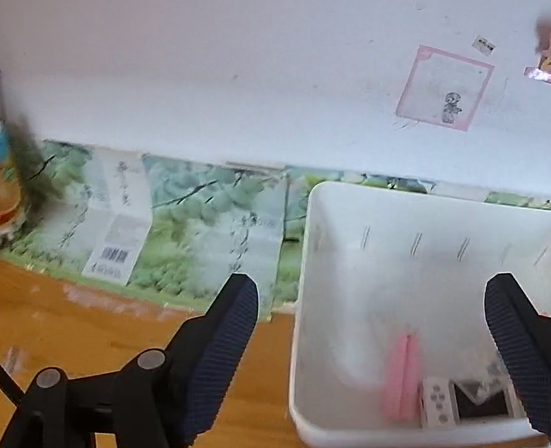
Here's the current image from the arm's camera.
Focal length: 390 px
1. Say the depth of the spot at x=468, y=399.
27.7 cm.
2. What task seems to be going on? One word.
Sorting
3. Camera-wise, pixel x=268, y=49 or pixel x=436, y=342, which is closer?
That's pixel x=268, y=49.
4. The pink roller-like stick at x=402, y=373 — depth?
Around 30.6 cm.
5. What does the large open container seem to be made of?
It seems to be made of white plastic.
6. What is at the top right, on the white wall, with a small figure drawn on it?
It is a square, pink-edged sticker or note with a small cartoon figure.
